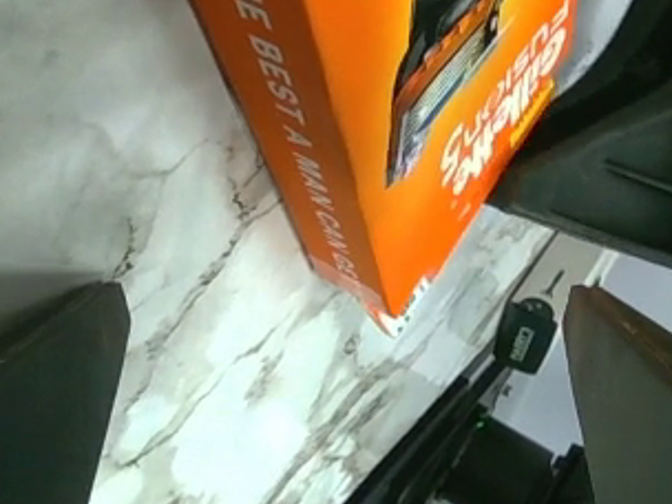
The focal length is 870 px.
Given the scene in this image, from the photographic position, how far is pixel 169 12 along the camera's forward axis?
0.428 ft

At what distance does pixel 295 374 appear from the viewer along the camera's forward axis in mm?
262

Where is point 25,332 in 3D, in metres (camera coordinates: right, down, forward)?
(-0.042, 0.011, 0.121)

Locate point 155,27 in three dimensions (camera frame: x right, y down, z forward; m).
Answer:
(-0.027, -0.034, 0.130)

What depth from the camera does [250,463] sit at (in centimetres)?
26.4

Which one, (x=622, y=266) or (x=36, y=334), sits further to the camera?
(x=622, y=266)

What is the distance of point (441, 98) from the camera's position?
0.181 m

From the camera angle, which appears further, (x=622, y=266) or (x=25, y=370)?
(x=622, y=266)

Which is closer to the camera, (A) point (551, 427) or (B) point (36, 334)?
(B) point (36, 334)

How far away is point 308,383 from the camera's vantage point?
0.276m

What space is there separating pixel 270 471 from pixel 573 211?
0.129 metres

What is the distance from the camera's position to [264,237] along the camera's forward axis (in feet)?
0.648

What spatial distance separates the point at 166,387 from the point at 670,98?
18.0 centimetres

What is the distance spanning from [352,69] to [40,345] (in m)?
0.062

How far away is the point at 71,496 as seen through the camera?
130mm

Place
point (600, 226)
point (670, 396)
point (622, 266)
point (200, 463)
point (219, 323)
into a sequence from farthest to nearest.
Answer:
point (622, 266) → point (600, 226) → point (200, 463) → point (219, 323) → point (670, 396)

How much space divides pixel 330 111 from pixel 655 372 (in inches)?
2.60

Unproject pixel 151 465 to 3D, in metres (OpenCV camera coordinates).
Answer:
(-0.042, 0.049, 0.206)

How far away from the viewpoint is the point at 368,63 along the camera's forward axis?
0.464 ft

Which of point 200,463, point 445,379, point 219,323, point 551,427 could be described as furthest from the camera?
point 551,427

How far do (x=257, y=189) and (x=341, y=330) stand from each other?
0.105m

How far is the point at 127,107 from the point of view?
13.3cm

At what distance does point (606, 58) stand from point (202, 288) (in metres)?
0.195
